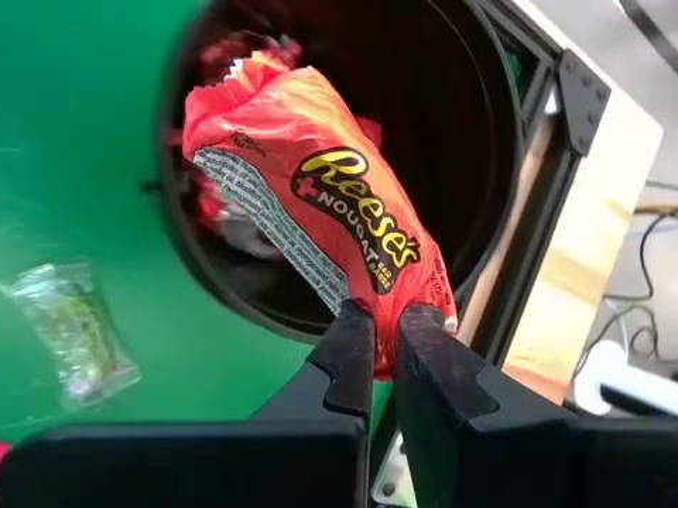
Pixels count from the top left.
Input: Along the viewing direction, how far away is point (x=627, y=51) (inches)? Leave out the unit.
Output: 62.8
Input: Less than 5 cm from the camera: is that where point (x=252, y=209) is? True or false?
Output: False.
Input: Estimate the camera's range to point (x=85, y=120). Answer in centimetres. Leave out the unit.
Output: 22.6
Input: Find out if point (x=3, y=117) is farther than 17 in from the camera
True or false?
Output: False.
